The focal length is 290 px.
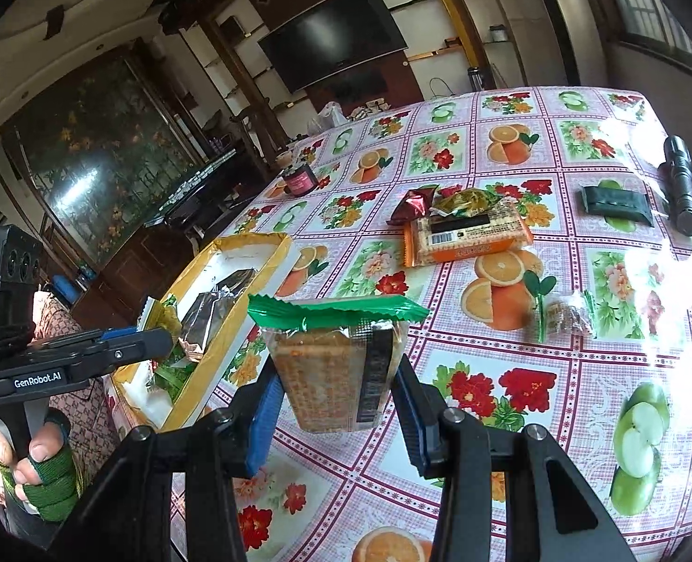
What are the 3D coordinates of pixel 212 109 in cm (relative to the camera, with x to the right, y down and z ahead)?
(-162.0, -211.9, 281.2)

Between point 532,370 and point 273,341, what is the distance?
166 mm

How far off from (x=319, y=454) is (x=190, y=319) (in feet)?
0.73

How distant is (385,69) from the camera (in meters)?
1.90

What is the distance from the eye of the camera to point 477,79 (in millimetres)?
1487

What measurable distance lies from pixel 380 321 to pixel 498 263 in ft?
0.62

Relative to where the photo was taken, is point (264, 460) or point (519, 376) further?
point (519, 376)

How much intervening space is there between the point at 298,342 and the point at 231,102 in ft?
11.11

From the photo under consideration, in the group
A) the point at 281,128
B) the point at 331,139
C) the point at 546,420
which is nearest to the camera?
the point at 546,420

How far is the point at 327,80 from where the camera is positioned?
215.0cm

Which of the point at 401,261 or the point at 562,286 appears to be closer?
the point at 562,286

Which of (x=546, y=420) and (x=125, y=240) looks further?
(x=125, y=240)

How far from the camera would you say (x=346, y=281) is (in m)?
0.30

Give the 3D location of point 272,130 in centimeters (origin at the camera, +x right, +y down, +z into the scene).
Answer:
(-47.1, -97.8, 164.8)

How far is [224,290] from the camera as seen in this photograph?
322 millimetres

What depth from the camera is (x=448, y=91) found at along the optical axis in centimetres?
184.1

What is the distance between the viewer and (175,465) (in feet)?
0.20

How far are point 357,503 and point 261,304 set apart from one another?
147 millimetres

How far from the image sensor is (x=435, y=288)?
24.3cm

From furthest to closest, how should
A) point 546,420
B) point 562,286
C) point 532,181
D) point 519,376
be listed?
point 532,181, point 562,286, point 519,376, point 546,420

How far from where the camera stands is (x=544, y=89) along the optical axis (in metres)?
0.33

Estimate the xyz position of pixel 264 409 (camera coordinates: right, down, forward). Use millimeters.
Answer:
(-25, 40, 81)

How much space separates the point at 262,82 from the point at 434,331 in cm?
313.3
